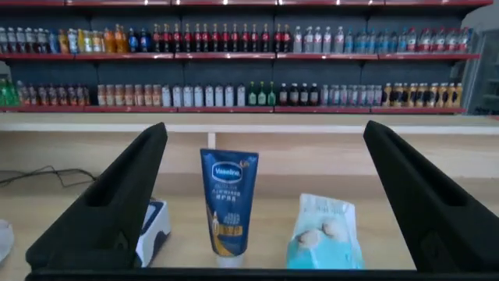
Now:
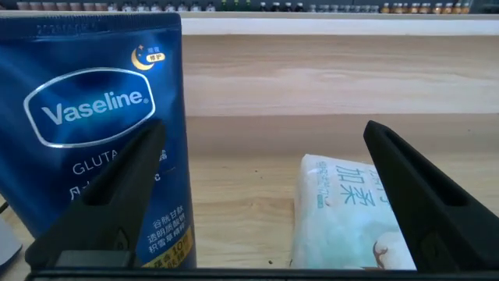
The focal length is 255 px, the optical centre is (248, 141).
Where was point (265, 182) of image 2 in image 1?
[282, 209]
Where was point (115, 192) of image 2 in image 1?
on the gripper
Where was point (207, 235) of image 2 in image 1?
[252, 231]
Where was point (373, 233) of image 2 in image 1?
[324, 221]
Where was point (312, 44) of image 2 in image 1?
[310, 131]
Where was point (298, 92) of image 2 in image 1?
[303, 158]
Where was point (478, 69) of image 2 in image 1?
[417, 147]
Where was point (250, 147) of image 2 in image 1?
[274, 190]
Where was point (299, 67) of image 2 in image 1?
[303, 144]
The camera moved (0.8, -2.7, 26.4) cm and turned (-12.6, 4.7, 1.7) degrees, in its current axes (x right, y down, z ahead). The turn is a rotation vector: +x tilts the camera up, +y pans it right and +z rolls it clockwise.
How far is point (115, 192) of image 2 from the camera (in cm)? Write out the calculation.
In image 1: it moves with the camera, so can't triangulate
Depth ≈ 7.9 cm
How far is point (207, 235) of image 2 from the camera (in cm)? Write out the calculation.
In image 1: (252, 231)
Lens distortion: small
With the camera's turn undone = (252, 231) rotated by (12.6, -4.7, -1.7) degrees = (233, 172)
Parallax in y = 172 - 235 = -63 px
Pixels from centre = 172 - 141 = 31 px
Depth = (focal length * move down - pixels from centre * move ahead) / parallax = (255 * (-2.7) - 31 * 26.4) / (-63) = (-688.5 - 818.4) / (-63) = -1506.9 / (-63) = 23.9 cm
